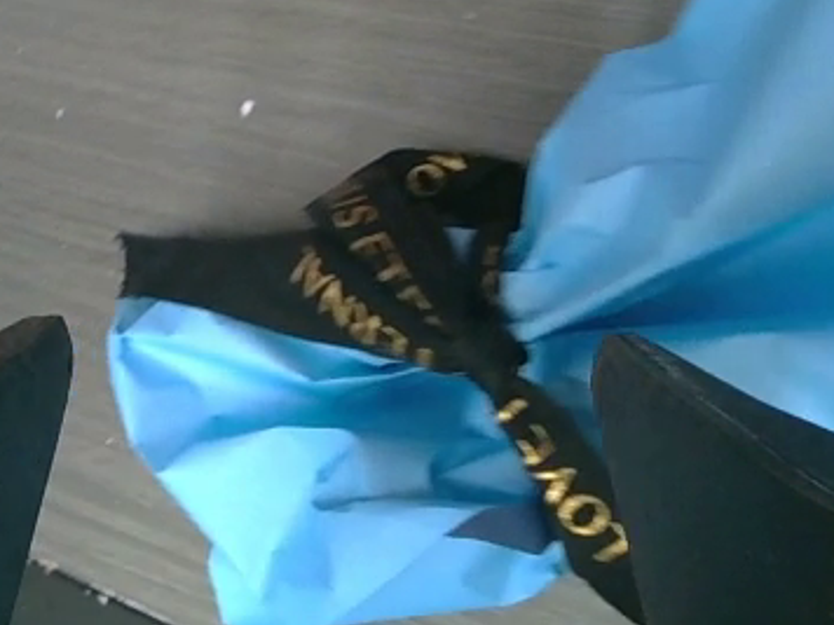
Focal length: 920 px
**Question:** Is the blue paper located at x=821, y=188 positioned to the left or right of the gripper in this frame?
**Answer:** right

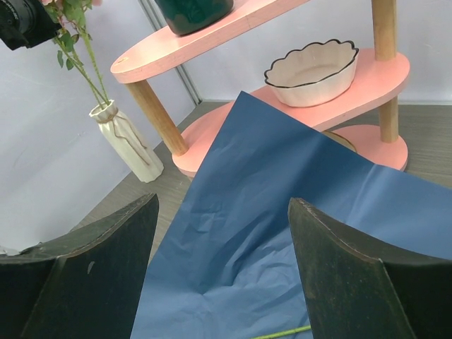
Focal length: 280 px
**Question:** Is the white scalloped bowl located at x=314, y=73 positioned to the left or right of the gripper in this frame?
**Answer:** right

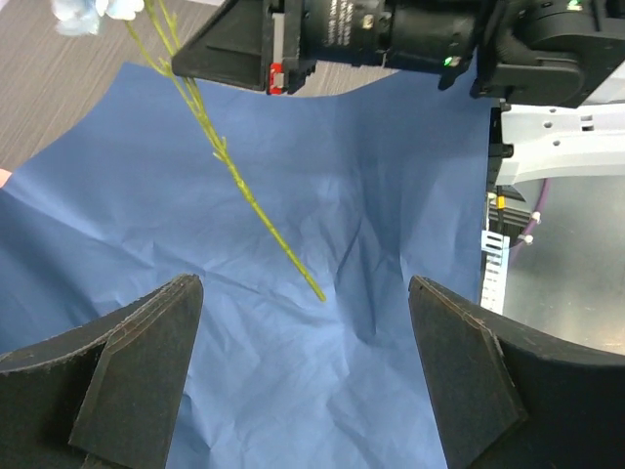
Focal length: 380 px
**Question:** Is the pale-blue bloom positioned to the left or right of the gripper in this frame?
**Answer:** left

